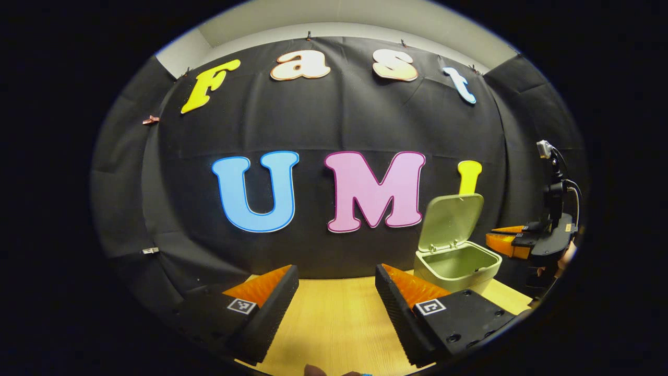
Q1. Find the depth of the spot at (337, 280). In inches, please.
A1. 26 in

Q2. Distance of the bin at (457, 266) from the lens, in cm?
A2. 38 cm

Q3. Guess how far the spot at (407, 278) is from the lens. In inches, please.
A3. 4 in

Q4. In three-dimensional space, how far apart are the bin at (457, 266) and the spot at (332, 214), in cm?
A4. 47 cm

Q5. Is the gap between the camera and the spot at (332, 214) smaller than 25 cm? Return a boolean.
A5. false

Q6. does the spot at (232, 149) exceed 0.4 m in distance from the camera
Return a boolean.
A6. true

